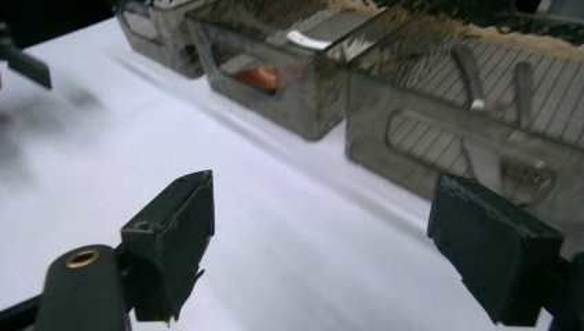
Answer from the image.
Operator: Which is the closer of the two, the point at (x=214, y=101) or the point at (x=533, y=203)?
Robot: The point at (x=533, y=203).
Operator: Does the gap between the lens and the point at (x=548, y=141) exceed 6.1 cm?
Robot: Yes.
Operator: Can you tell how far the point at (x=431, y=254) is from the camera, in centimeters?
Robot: 17.6 cm.
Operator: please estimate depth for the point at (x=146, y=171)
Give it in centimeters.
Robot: 24.6 cm.
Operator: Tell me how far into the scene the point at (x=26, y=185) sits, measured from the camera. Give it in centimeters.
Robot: 25.1 cm.
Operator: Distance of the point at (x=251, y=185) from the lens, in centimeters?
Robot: 22.4 cm.
